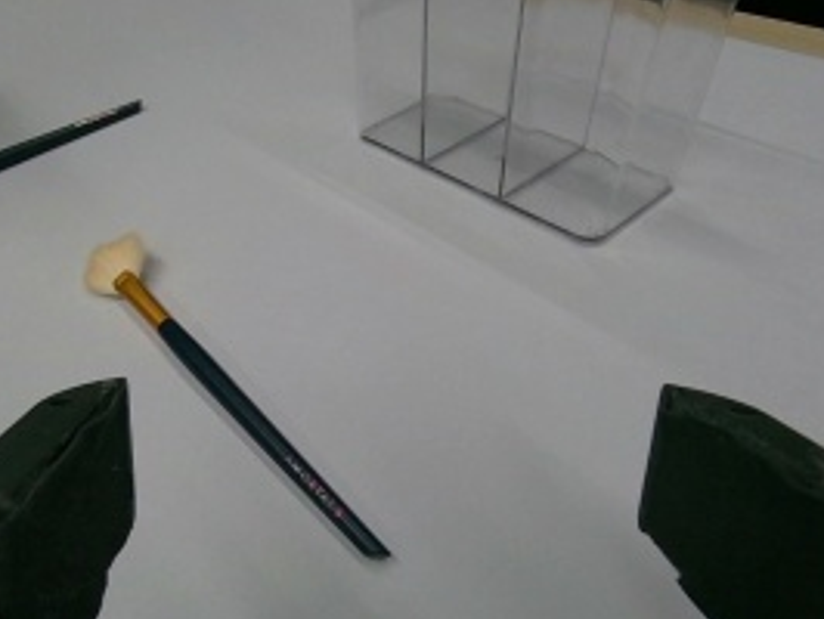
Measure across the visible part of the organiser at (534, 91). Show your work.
True size ≈ 13.3 cm
Edge pixels: (360, 116), (695, 116)
Size in the image = 695 - 360 = 335 px
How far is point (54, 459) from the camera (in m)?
0.074
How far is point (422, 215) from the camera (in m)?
0.264
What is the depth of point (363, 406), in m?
0.199
